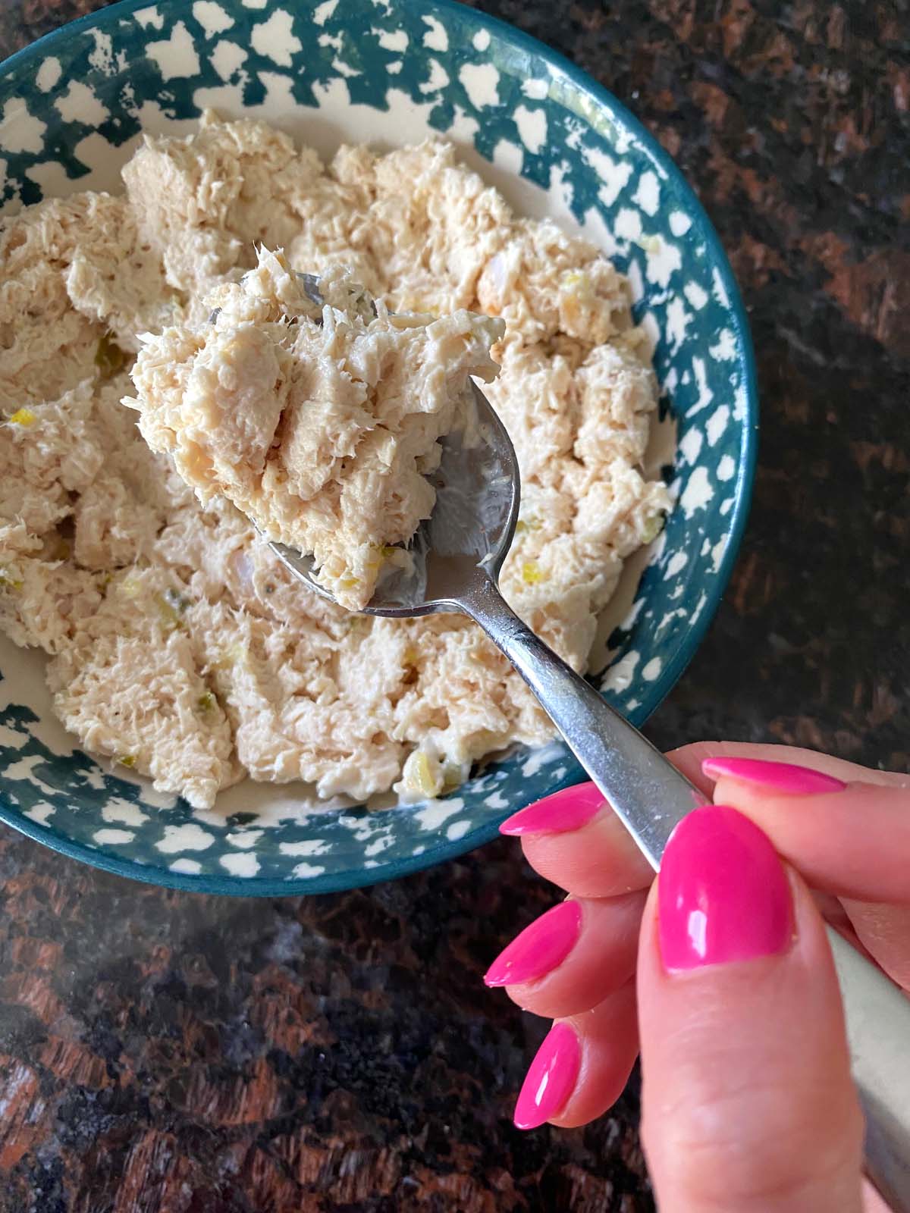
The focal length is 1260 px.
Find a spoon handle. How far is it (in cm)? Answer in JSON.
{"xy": [591, 728], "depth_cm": 19.6}
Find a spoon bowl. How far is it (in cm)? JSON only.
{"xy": [449, 525], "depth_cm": 23.7}
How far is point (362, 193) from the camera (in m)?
0.279
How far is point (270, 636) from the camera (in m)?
0.258
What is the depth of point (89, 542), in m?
0.259
